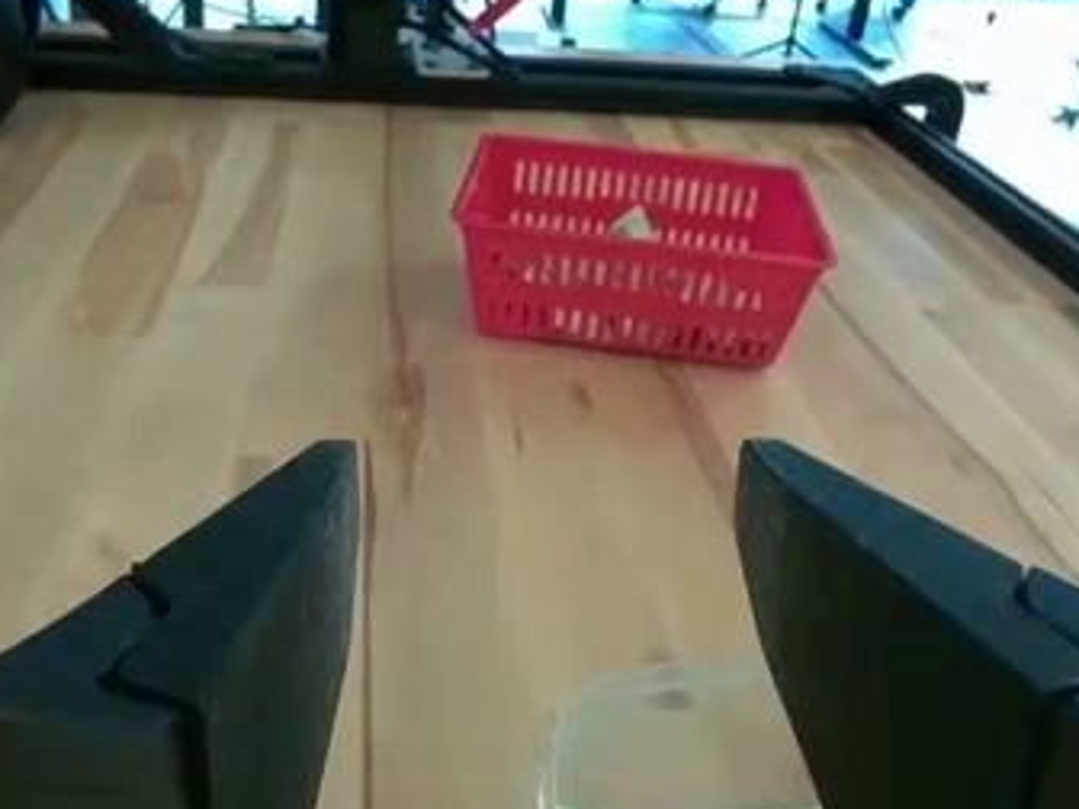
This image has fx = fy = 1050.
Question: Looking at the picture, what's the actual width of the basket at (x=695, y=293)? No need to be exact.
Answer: about 14 cm

